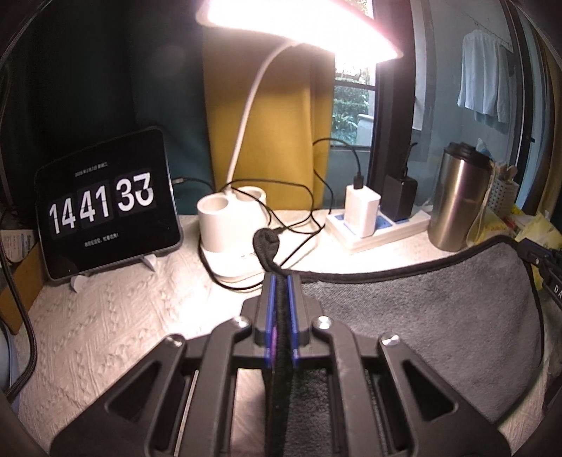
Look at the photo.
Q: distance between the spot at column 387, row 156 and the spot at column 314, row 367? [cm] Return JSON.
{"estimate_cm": 46.1}
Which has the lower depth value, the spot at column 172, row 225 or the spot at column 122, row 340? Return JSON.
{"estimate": "spot at column 122, row 340"}
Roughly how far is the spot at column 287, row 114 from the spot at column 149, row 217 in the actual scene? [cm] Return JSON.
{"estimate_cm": 22.3}
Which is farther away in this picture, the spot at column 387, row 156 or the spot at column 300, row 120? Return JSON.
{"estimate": "spot at column 387, row 156"}
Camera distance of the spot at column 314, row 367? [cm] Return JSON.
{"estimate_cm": 6.5}
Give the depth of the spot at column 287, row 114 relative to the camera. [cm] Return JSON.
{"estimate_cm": 23.0}
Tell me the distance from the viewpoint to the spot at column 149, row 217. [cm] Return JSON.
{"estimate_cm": 25.3}
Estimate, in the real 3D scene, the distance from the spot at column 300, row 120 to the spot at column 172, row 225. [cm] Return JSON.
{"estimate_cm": 21.6}
